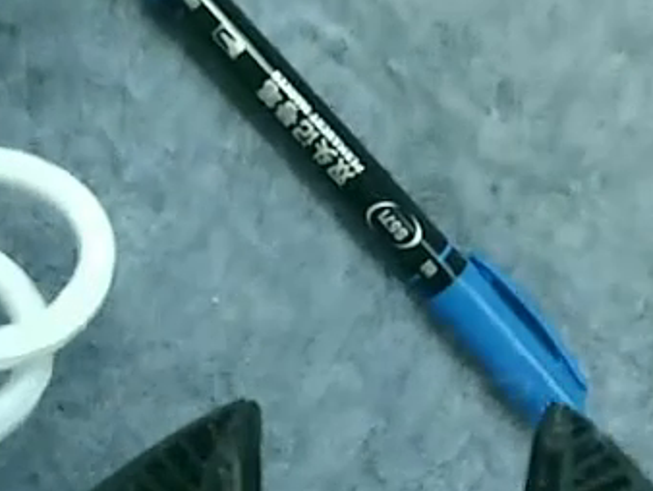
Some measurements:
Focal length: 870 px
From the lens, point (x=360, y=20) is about 17 cm away.
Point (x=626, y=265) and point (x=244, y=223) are 8 cm apart.
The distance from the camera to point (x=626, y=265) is 18 cm.
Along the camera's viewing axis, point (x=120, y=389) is 18 cm out.
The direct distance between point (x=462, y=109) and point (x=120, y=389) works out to 9 cm.
